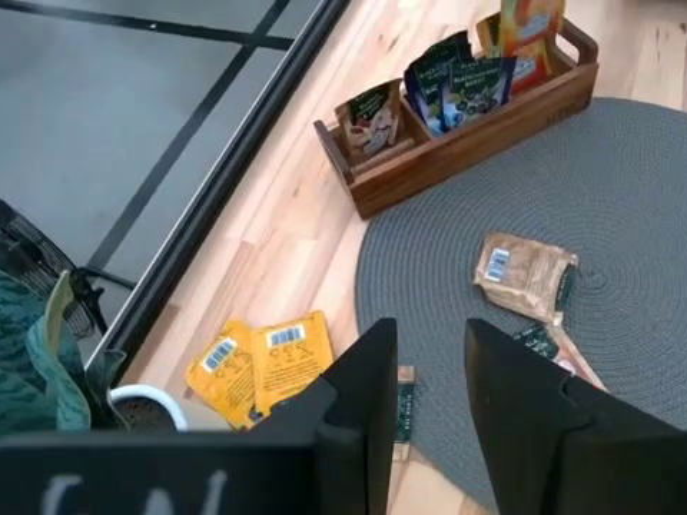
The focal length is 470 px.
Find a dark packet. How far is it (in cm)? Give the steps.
Position in the image: (477, 83)
Edges: (441, 97), (509, 88)
Size in pixels = √((509 − 441)² + (97 − 88)²) = 69 px
Actual size ≈ 5.6 cm
Depth = focal length × actual size ÷ size in pixels = 470 × 5.6 ÷ 69 = 38.1 cm
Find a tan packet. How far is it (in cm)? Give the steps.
Position in the image: (524, 269)
Edges: (476, 264), (569, 290)
Size in pixels = √((569 − 476)² + (290 − 264)²) = 97 px
Actual size ≈ 7.3 cm
Depth = focal length × actual size ÷ size in pixels = 470 × 7.3 ÷ 97 = 35.4 cm
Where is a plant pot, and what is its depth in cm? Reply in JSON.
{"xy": [152, 409], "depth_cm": 29.9}
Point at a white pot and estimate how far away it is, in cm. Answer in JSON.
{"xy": [193, 417], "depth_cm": 30.7}
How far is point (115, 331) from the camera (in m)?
0.387
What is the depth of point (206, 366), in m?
0.368
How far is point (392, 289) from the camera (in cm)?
38.4
